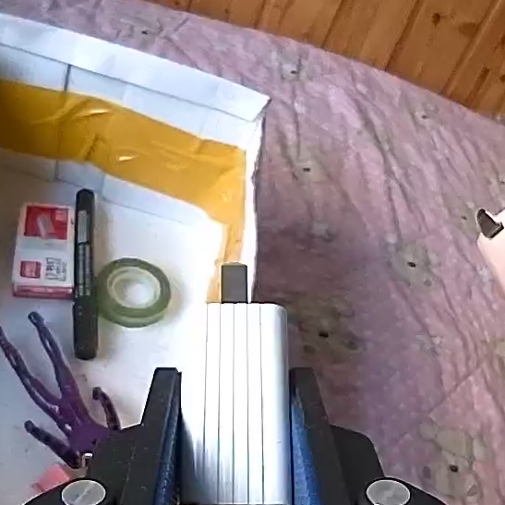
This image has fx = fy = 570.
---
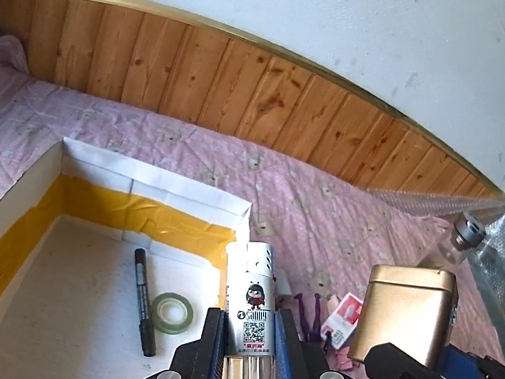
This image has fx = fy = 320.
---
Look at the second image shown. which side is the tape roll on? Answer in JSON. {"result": "left"}
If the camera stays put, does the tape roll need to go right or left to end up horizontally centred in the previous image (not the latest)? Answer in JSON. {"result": "right"}
